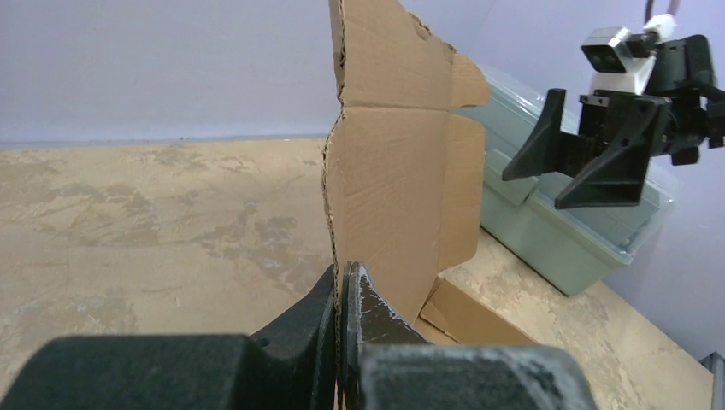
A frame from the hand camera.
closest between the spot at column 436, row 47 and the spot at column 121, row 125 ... The spot at column 436, row 47.
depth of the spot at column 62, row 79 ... 41.5 cm.
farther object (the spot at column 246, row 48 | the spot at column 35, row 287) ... The spot at column 246, row 48.
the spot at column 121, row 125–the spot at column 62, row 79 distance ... 8.4 cm.
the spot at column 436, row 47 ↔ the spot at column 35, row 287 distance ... 37.4 cm.
